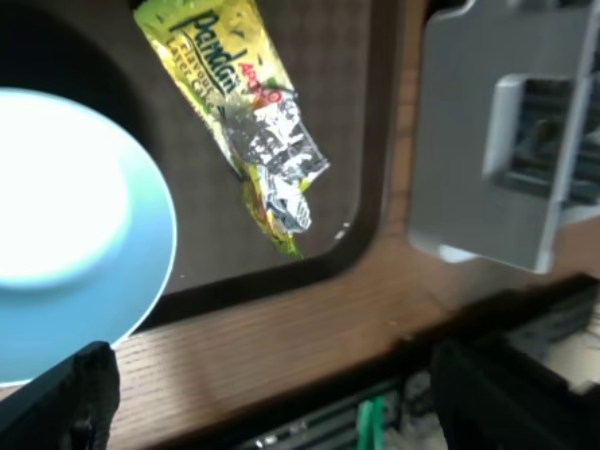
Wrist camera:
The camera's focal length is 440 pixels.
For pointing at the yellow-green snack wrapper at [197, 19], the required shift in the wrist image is up.
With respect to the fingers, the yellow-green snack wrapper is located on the left.
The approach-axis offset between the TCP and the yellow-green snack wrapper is 151 millimetres.
